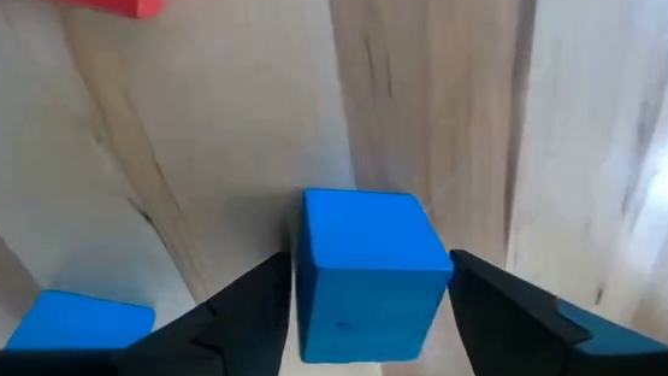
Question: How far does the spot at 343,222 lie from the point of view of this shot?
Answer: 0.090 metres

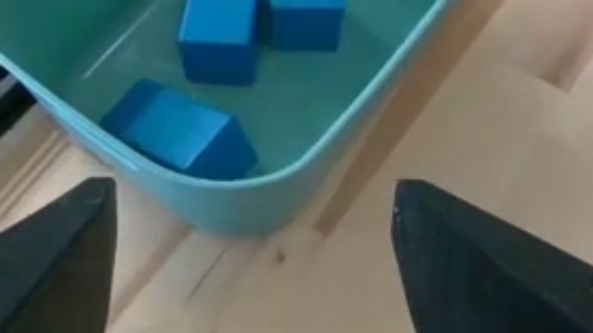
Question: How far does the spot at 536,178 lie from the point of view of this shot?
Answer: 0.280 metres

